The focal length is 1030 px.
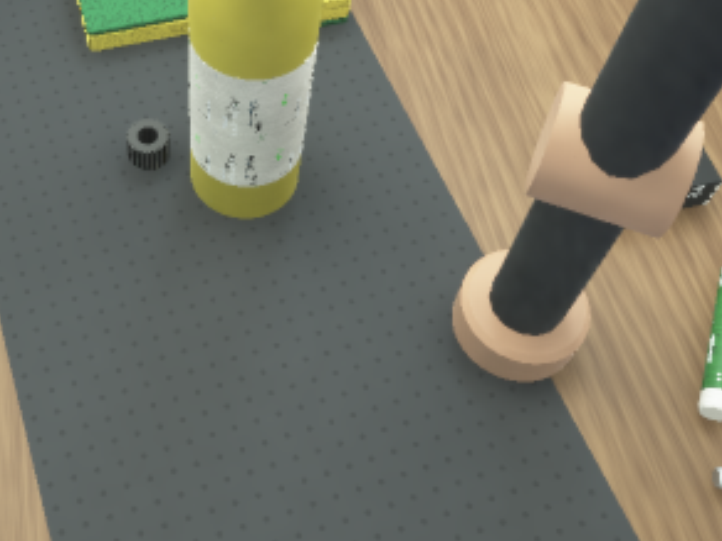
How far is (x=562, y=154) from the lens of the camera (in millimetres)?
498

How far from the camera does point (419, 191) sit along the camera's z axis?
73.0 centimetres

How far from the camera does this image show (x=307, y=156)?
73.2cm

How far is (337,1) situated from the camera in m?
0.77

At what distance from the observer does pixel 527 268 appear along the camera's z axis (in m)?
0.59

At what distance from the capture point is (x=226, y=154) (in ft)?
2.09

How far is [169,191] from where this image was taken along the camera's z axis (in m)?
0.70

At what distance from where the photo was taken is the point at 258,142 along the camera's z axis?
0.62m

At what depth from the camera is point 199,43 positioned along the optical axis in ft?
1.85
